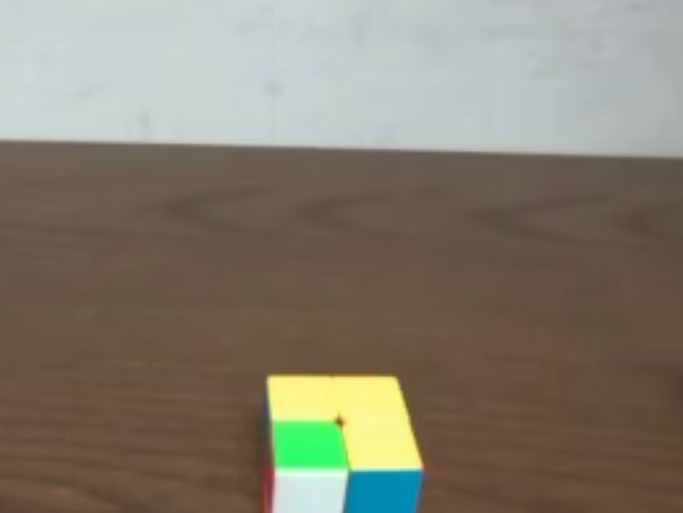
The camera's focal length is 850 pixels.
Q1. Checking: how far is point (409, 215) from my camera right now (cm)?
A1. About 54.8 centimetres.

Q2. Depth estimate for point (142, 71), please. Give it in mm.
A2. About 588 millimetres.

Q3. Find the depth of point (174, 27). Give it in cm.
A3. About 57.6 centimetres.

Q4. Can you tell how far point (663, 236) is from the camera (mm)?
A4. About 550 millimetres.

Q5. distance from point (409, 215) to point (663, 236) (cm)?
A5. About 15.5 centimetres.

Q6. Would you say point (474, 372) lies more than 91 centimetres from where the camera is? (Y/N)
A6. N.

